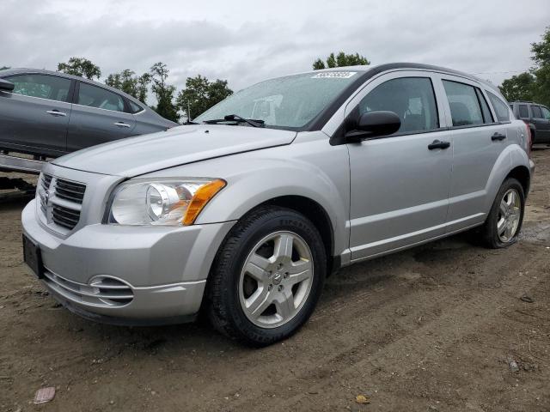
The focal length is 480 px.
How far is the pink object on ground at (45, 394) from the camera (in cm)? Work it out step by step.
Opposite edges: (34, 397), (55, 393)
Real span ≈ 9.9 cm
Apparent span = sqrt((55 - 34)^2 + (397 - 393)^2) = 21 px
Distance = focal length * real span / apparent span = 480 * 9.9 / 21 = 226.3 cm
